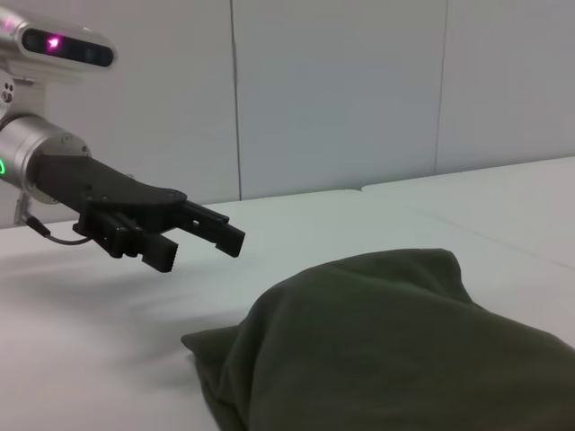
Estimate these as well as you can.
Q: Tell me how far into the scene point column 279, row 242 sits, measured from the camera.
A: 67.9 cm.
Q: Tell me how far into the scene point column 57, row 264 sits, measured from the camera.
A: 61.9 cm.
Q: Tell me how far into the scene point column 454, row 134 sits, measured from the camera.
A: 104.9 cm.
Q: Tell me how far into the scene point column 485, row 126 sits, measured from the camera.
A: 107.5 cm.
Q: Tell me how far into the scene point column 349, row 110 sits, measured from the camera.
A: 93.7 cm.
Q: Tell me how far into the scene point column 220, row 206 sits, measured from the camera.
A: 86.1 cm.
